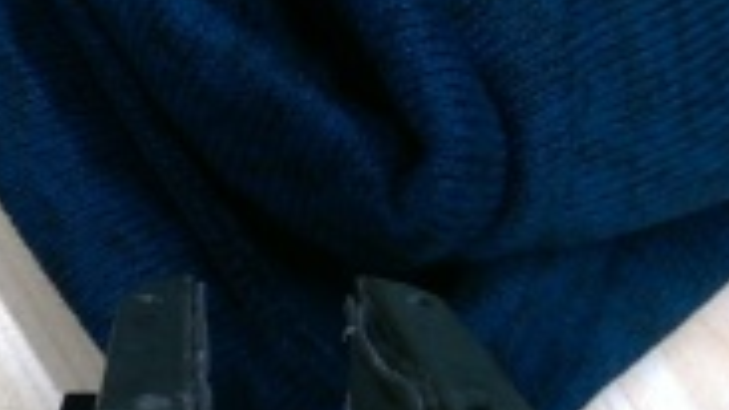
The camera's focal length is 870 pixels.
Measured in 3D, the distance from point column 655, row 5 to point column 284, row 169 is 6.9 cm.
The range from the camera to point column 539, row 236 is 11.9 cm.
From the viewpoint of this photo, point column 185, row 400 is 7.0 cm away.
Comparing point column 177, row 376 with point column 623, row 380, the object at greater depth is point column 623, row 380.
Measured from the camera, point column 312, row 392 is 10.7 cm away.
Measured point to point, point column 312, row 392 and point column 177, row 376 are 3.7 cm apart.
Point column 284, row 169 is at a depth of 10.9 cm.
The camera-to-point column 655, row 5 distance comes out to 14.5 cm.
